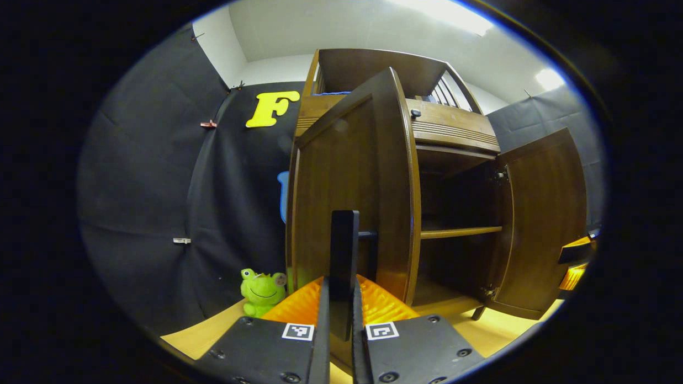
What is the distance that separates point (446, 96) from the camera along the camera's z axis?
0.624m

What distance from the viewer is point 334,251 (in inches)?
5.00

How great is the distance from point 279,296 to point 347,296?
42.8 cm

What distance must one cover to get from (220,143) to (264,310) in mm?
944

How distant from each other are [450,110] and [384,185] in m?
0.439

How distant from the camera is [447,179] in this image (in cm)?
66.0

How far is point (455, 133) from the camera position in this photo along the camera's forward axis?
1.192ft

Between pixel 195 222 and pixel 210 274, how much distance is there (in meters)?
0.310

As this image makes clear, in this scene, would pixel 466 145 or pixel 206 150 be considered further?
pixel 206 150

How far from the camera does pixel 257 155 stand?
0.818 meters

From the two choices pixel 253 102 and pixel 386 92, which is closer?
pixel 386 92

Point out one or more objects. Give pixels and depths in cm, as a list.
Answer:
- green frog toy [261, 293]: 38.1 cm

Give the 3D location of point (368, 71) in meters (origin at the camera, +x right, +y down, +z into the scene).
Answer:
(0.135, -0.676, 0.675)

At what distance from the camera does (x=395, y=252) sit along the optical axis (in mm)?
132

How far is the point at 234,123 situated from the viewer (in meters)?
0.834

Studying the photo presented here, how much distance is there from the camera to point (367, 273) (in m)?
0.147

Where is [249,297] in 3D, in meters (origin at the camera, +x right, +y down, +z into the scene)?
(-0.261, 0.339, 0.368)

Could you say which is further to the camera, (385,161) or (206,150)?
(206,150)
